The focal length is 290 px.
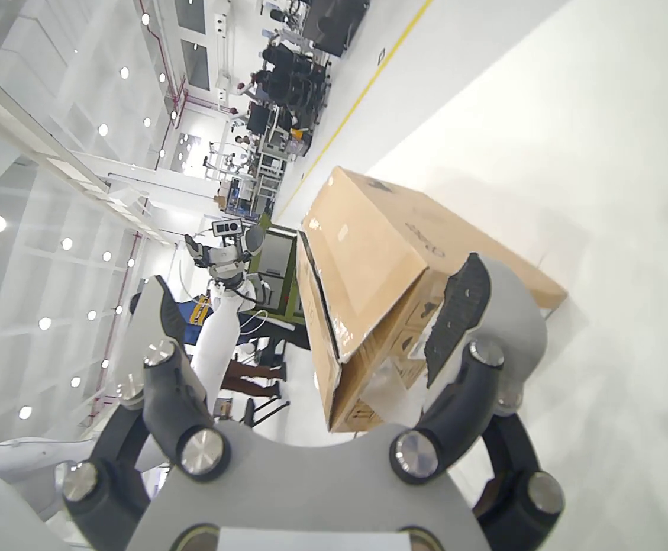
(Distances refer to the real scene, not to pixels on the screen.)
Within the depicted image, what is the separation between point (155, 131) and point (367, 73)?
218.69 inches

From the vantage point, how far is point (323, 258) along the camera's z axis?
1.261 ft

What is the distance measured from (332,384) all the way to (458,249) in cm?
19.2

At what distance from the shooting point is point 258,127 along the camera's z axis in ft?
14.325

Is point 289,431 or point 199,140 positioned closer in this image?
point 289,431

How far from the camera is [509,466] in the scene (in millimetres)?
71

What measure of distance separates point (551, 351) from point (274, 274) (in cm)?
201.2

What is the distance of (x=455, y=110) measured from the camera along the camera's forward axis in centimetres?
44.5

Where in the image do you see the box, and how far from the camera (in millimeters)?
[367, 265], 291 millimeters

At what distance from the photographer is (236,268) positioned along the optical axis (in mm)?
561

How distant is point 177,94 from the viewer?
5.939 meters

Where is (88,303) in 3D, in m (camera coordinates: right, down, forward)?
(-4.970, 0.588, 5.343)

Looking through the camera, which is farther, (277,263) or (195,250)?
(277,263)

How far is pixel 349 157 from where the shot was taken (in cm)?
284.2

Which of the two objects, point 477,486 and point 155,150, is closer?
point 477,486

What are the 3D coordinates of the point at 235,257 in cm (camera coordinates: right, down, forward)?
(-19.8, -3.6, 54.8)

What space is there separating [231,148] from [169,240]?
2.611 m

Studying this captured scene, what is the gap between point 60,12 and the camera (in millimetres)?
2842
